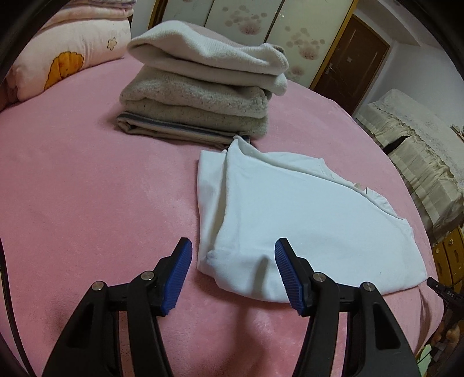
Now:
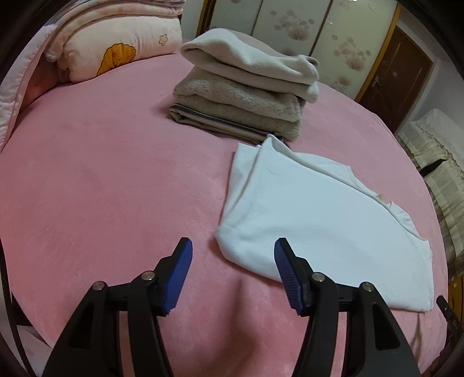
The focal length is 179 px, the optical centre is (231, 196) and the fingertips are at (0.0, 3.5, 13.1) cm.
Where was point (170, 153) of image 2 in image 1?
[121, 175]
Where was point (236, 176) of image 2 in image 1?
[206, 190]
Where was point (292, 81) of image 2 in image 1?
[258, 72]
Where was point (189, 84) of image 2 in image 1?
[137, 86]
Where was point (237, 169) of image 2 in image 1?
[204, 181]
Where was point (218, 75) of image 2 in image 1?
[171, 72]
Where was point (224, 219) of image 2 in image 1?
[204, 244]
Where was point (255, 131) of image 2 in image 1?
[216, 133]
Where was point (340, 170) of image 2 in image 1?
[314, 165]
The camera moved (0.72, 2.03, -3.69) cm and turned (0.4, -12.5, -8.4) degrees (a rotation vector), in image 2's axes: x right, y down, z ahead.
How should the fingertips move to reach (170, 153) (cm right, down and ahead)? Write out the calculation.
Same point in image 1: (121, 175)
Lens distortion: too large to triangulate
Depth by eye ≈ 22.7 cm
Right of the camera ≈ -8.2 cm
Down from the camera ≈ -5.8 cm
From the fingertips = (right, down, depth) - fingertips = (-8.2, -5.8, 22.7) - (0.0, 3.5, 13.1) = (-8.2, -9.3, 9.6) cm
Would closing now pinch that exact spot? no
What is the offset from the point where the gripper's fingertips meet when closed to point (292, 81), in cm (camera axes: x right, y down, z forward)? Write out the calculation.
Same point in image 1: (258, 72)
Lens distortion: too large to triangulate
Depth by eye ≈ 21.6 cm
Right of the camera ≈ 9.2 cm
Down from the camera ≈ -17.3 cm
From the fingertips = (right, down, depth) - fingertips = (9.2, -17.3, 21.6) - (0.0, 3.5, 13.1) = (9.2, -20.8, 8.5) cm
Would closing now pinch that exact spot? no
